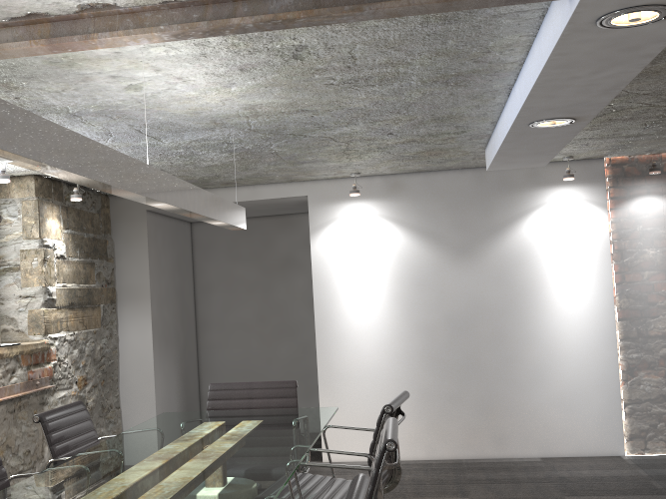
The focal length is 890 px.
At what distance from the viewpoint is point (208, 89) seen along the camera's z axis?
3652 mm

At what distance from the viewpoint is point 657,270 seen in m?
5.31

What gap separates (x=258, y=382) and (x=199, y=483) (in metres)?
1.87

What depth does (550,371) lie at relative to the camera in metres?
6.57

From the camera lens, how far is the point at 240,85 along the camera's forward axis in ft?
11.9

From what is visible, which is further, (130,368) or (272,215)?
(272,215)

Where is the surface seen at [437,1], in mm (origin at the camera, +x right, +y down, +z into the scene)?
(286, -681, 2468)

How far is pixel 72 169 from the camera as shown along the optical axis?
7.37 ft

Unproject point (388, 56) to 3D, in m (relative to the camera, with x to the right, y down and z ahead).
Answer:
(0.21, -0.72, 3.34)

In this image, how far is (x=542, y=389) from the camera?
259 inches

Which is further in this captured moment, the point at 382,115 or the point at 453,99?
the point at 382,115

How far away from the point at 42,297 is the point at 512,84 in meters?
3.29

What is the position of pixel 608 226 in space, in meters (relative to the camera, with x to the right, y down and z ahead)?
(1.99, -0.17, 6.57)

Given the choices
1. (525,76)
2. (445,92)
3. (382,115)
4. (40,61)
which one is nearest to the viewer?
(40,61)

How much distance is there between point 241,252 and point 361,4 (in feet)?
19.2

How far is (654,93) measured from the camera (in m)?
4.37

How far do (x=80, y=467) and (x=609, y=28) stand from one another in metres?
2.26

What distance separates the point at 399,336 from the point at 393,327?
0.08 meters

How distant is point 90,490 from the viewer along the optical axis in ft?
8.83

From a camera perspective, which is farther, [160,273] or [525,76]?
[160,273]

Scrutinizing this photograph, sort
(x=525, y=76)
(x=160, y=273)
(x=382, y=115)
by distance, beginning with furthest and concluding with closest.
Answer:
(x=160, y=273) > (x=382, y=115) > (x=525, y=76)

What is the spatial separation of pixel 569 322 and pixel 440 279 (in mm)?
968

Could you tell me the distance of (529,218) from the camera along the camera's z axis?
663 centimetres
